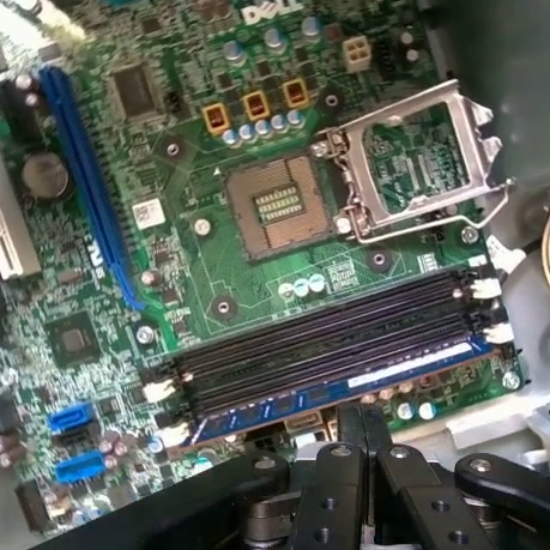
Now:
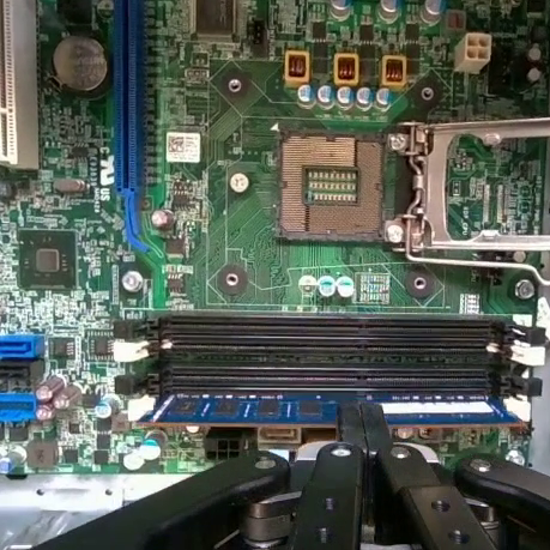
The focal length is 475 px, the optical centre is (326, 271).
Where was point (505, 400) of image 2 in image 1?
[480, 333]
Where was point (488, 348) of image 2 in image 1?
[454, 294]
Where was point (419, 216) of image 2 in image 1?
[358, 204]
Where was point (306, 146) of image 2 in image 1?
[246, 179]
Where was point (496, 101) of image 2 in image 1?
[391, 86]
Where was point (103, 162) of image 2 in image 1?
[90, 247]
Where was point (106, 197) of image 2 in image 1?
[101, 274]
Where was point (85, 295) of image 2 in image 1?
[112, 358]
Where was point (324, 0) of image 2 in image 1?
[220, 55]
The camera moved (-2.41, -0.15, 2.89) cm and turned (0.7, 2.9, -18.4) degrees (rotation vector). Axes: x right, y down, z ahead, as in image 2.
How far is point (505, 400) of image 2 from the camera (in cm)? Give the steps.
Same point in image 1: (480, 333)
Lens distortion: small
Corrected for the turn = (480, 333) rotated by (-0.7, -2.9, 18.4) degrees = (427, 379)
Shift in x = 427 − 505 = -78 px
Pixels from centre = 427 − 326 = 101 px
Depth = (focal length × move right − pixels from centre × move ahead) / shift = (475 × (-2.41) − 101 × 2.89) / (-78) = (-1144.75 − 291.89) / (-78) = -1436.64 / (-78) = 18.4 cm
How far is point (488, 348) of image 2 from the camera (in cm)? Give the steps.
Same point in image 1: (454, 294)
Lens distortion: small
Corrected for the turn = (454, 294) rotated by (-0.7, -2.9, 18.4) degrees = (415, 334)
Shift in x = 415 − 488 = -73 px
Pixels from centre = 415 − 326 = 89 px
Depth = (focal length × move right − pixels from centre × move ahead) / shift = (475 × (-2.41) − 89 × 2.89) / (-73) = (-1144.75 − 257.21) / (-73) = -1401.96 / (-73) = 19.2 cm
